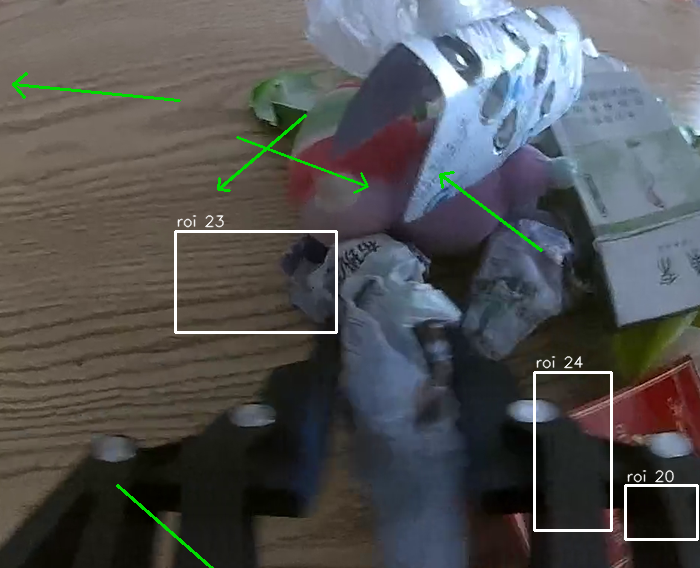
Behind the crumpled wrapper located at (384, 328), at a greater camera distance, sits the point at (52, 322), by 3.5 cm.
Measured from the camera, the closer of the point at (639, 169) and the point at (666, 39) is the point at (639, 169).
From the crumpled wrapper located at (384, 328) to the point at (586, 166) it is 9.1 cm.
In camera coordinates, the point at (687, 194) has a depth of 12.2 cm.
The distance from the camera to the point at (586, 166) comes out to 13.7 cm.
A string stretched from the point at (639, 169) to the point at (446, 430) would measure 11.1 cm.
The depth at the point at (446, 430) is 9.5 cm.
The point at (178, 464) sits 7.6 cm from the camera.
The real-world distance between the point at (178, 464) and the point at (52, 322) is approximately 10.6 cm.
